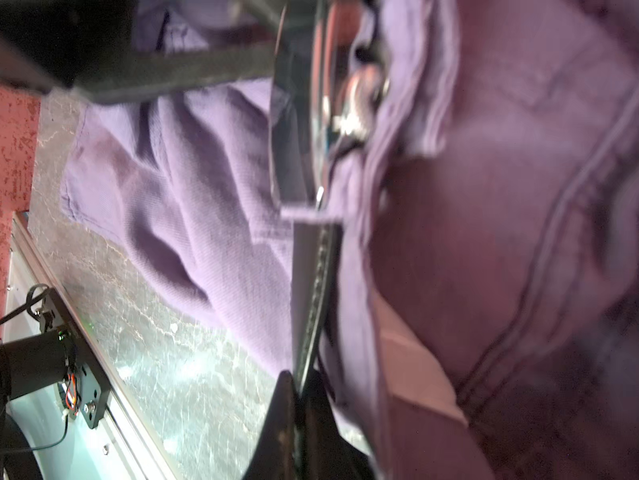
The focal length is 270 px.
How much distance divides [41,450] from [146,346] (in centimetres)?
40.5

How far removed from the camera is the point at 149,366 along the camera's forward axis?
0.881 feet

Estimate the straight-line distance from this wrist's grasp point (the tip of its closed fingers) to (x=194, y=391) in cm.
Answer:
19.2

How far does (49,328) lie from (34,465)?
26.4 cm

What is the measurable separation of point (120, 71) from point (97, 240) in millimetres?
318

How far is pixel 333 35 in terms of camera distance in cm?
6.3

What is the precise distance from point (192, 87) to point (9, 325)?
735 mm

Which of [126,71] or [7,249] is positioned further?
[7,249]

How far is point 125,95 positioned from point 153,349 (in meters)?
0.255

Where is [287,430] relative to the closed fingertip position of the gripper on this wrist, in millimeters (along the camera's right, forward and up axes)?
(-1, -27, 5)

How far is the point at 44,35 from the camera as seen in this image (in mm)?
64

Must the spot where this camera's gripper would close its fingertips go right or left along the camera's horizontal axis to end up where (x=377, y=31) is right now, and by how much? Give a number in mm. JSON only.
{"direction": "right", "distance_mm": 20}

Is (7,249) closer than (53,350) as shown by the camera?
No

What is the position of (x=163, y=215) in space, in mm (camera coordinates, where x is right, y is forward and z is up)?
(-104, 169, 15)

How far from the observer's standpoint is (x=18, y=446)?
1.390ft

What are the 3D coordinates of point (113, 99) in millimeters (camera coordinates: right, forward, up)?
(-70, 85, 44)

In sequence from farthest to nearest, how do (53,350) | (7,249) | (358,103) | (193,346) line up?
(7,249) > (53,350) > (193,346) > (358,103)

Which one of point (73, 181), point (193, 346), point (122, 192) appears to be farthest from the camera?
point (73, 181)

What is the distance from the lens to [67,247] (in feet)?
1.180

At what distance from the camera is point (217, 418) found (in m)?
0.221

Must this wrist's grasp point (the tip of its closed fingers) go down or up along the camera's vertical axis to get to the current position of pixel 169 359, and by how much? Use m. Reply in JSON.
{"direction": "down", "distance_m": 0.058}

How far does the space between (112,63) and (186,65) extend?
0.023 m

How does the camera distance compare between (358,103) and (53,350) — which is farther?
(53,350)

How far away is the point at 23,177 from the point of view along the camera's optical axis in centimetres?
46.4

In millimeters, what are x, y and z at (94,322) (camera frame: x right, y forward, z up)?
(-294, 327, -100)

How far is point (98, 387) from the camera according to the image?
0.993 feet

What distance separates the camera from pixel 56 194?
1.215 feet
